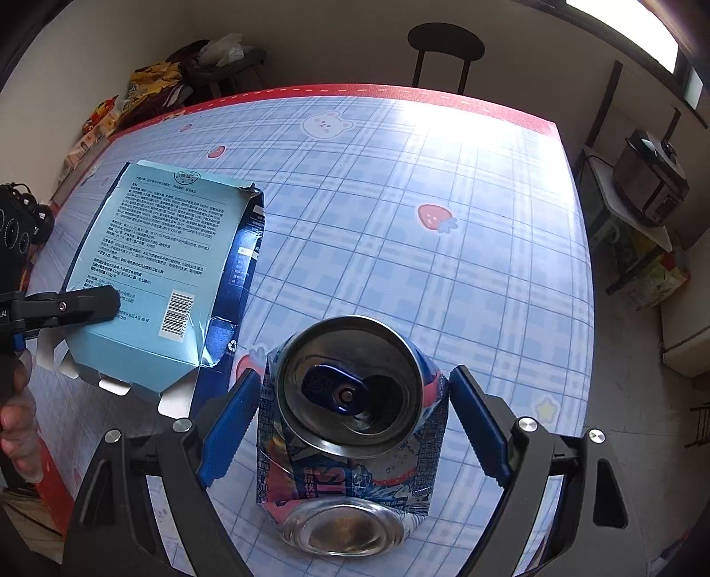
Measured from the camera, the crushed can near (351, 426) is 9.2 cm away.
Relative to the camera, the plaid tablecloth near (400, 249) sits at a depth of 17.4 cm.
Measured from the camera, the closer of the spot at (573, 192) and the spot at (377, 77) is the spot at (573, 192).
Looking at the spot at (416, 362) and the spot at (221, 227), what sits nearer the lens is the spot at (416, 362).
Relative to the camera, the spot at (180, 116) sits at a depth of 38.5 cm.
